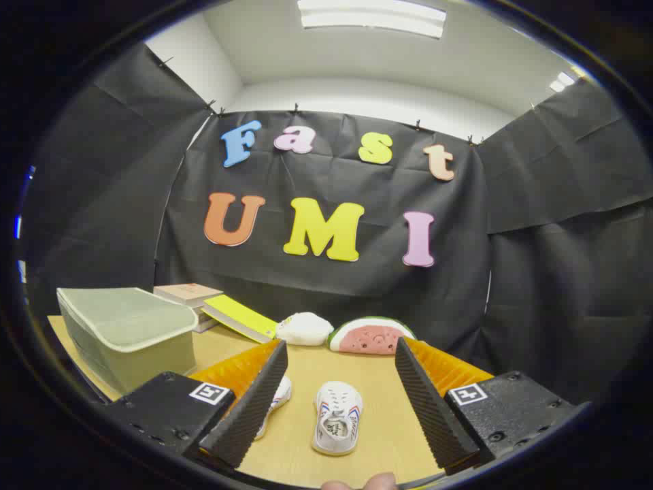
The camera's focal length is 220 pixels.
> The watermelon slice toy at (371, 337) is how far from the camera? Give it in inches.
Roughly 24.7 inches.
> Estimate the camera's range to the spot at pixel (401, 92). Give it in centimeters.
Roughly 123.9 centimeters.
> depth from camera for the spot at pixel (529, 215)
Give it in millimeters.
Roughly 697 millimeters.
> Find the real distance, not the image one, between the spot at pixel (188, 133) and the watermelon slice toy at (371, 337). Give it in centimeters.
Roughly 167.6 centimeters.
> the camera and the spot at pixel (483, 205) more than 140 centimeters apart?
No.
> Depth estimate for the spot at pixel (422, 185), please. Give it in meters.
Roughly 1.069 meters.
